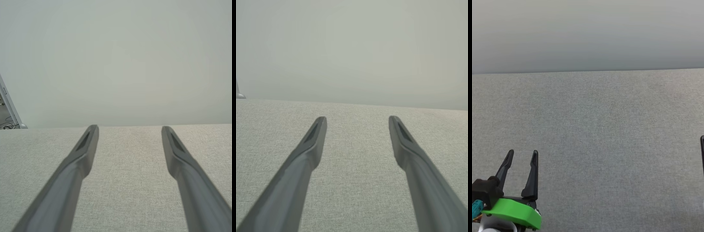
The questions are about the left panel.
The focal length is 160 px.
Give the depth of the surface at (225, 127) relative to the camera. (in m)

0.424 metres

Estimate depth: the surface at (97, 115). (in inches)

29.3 inches

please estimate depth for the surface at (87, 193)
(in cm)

27.6 centimetres

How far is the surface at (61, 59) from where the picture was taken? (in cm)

66.3 centimetres

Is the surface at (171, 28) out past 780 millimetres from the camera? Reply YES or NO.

NO

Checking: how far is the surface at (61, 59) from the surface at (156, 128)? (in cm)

48.0 centimetres

